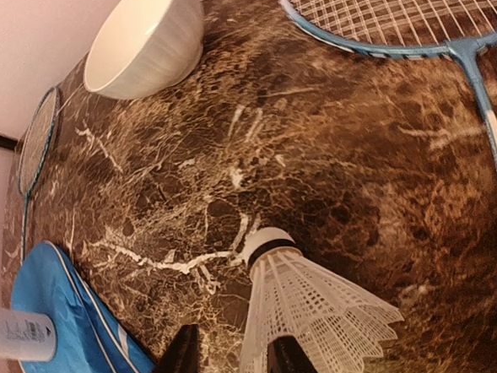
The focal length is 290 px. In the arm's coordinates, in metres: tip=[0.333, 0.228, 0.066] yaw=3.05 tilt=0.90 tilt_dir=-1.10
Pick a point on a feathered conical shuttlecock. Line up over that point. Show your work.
Feathered conical shuttlecock: pixel (308, 316)
Going straight down, the gripper lands at: (274, 323)
Gap right in the image ≈ 0.013 m
Gap up in the image ≈ 0.002 m
Image right, in the arm's axes = (cos(yaw), sin(yaw)) = (cos(3.05), sin(3.05)) = (-0.996, 0.091)
Image up, in the arm's axes = (-sin(yaw), cos(yaw)) = (-0.091, -0.996)
Move = gap right × image right + gap up × image up = 0.013 × (-0.996, 0.091) + 0.002 × (-0.091, -0.996) = (-0.013, -0.001) m
Target = tip + move = (0.333, 0.228) + (-0.013, -0.001) = (0.320, 0.227) m
Length of the move = √((-0.013)² + (-0.001)²) = 0.013 m
Already lined up (within 0.02 m)? 0.013 < 0.02, so yes
